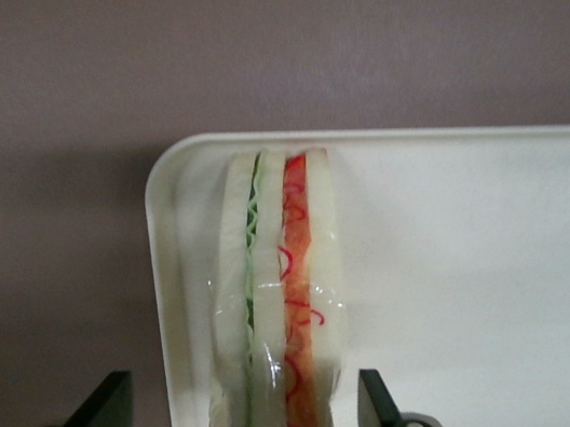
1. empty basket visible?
No.
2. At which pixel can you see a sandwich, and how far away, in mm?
(x=277, y=307), 167 millimetres
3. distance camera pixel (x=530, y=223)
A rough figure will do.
Approximately 228 millimetres.
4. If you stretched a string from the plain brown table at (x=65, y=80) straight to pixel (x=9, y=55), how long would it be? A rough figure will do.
Approximately 27 millimetres.
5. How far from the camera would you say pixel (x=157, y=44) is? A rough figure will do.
Approximately 208 millimetres.
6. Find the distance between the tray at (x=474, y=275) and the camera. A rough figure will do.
Approximately 234 millimetres.
